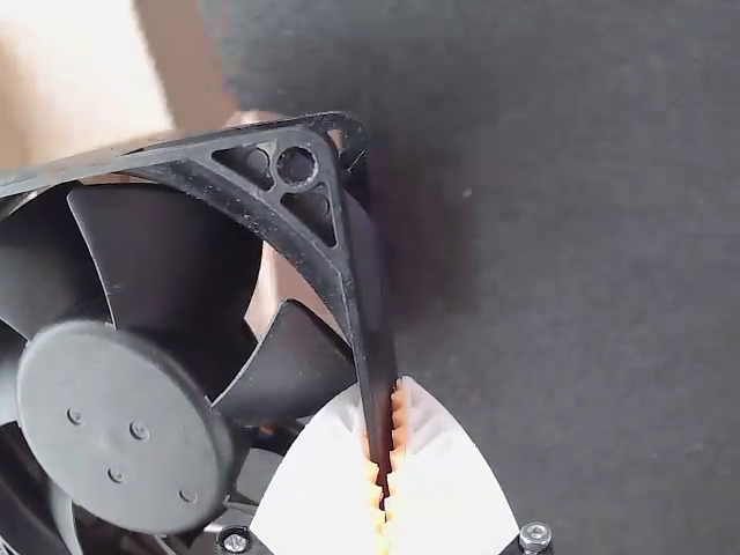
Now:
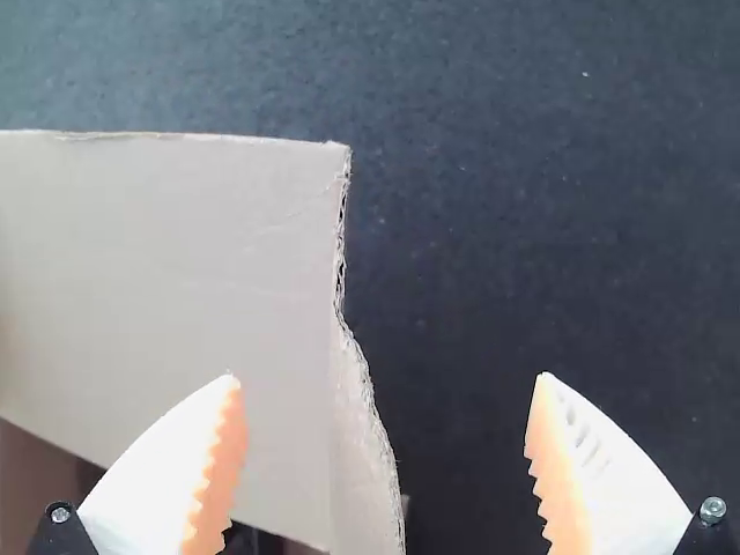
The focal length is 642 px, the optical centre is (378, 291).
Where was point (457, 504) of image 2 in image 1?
[381, 119]
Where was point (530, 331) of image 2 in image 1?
out of view
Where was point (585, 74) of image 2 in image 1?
out of view
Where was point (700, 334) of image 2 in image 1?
out of view
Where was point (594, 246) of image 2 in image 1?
out of view
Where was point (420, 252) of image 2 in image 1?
out of view
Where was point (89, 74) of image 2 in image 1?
out of view
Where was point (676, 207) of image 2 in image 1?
out of view
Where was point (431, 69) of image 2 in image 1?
out of view
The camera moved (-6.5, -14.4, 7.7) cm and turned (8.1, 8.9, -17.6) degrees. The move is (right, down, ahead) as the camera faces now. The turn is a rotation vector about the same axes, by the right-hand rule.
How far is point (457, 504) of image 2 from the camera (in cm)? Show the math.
Match in image 1: (381, 119)
Lens distortion: too large to triangulate
Estimated depth ≈ 26.7 cm
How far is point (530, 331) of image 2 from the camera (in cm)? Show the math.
Match in image 1: out of view, so can't triangulate
Estimated depth ≈ 26.9 cm
